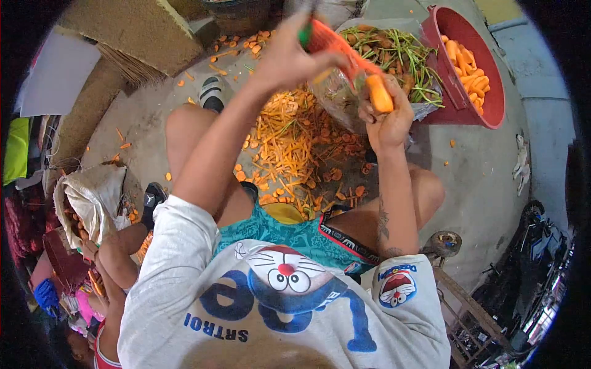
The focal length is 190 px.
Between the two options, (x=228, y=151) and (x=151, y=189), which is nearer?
(x=228, y=151)

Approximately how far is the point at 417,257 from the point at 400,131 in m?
0.243

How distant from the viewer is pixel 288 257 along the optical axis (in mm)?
286

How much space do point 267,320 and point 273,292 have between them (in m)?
0.046

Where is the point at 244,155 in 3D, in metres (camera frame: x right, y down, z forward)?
(-0.210, -0.142, 0.804)

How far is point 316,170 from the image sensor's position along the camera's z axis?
0.827 meters

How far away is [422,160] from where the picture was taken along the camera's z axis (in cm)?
83.9

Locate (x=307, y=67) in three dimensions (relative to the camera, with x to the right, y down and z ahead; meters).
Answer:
(0.016, -0.134, 0.179)

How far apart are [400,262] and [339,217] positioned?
219 mm

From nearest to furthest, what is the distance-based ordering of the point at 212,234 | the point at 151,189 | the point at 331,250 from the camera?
the point at 212,234, the point at 331,250, the point at 151,189

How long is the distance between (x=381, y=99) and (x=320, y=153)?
579 mm

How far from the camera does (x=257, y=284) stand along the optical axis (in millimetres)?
225

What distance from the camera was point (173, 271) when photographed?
0.567 ft

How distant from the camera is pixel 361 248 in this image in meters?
0.402

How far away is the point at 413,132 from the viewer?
781mm

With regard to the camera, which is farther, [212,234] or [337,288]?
[212,234]

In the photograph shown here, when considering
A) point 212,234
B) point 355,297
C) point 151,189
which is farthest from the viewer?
point 151,189

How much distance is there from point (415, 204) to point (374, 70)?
0.281 meters

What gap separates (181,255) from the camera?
19.2 cm

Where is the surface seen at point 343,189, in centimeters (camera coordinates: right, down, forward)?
(23.2, 0.9, 85.6)

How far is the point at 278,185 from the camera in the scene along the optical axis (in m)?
0.828

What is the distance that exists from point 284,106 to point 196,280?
704 mm
